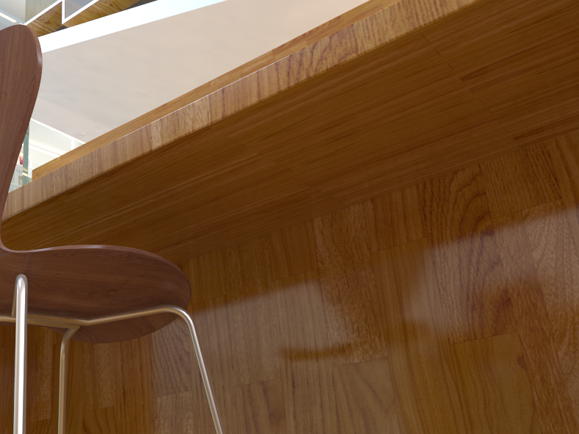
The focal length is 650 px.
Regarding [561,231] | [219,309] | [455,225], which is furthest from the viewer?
[219,309]

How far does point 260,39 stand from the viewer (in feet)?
20.2

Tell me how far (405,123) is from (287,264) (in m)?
0.47

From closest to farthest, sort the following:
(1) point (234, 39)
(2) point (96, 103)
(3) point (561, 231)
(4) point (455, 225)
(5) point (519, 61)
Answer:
(5) point (519, 61)
(3) point (561, 231)
(4) point (455, 225)
(1) point (234, 39)
(2) point (96, 103)

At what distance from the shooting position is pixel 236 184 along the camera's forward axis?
112 centimetres

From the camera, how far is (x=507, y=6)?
74 centimetres

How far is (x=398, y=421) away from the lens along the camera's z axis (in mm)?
1131

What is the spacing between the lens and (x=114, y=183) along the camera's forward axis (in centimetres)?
106

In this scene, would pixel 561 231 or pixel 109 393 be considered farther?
pixel 109 393

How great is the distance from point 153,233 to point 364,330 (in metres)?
0.46

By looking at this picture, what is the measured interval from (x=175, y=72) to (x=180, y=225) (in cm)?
614

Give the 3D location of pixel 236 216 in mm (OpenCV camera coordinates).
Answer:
(-103, -1, 1266)

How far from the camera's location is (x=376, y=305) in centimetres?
121

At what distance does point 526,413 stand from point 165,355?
0.79m

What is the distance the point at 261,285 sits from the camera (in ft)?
4.48

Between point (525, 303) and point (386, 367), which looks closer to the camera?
point (525, 303)

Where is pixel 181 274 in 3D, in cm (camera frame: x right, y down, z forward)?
(-16, 9, 97)

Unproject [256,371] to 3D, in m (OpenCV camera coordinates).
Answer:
(-0.07, 0.31, 1.32)

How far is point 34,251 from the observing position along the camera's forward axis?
2.64 ft

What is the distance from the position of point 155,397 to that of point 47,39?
6414mm

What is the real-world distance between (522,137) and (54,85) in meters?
7.68

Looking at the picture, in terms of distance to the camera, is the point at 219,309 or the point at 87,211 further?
the point at 219,309

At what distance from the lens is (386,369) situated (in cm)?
117
